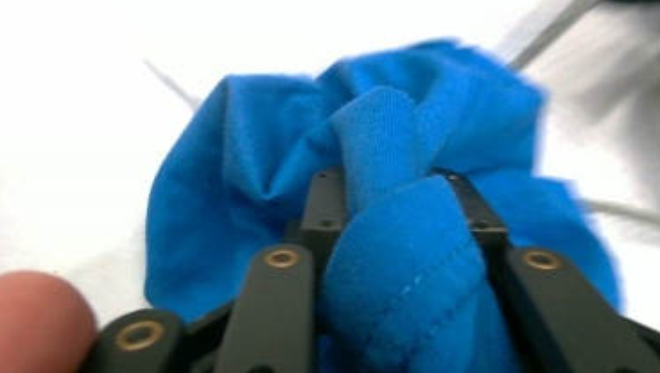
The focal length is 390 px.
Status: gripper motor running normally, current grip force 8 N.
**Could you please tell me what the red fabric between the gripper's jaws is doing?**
The fabric is blue, not red; it's bunched up between the jaws.

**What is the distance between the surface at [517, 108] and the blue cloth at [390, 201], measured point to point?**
Approx. 6.8 centimeters.

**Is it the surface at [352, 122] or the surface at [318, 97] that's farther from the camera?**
The surface at [318, 97].

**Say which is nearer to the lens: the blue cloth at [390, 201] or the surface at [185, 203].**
The blue cloth at [390, 201].

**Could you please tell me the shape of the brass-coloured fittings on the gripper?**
Round, like small rings.

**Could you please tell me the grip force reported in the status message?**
The reported grip force is 8 N.

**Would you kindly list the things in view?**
A blue cloth, dark gripper jaws, a rounded reddish object and a pale surface.

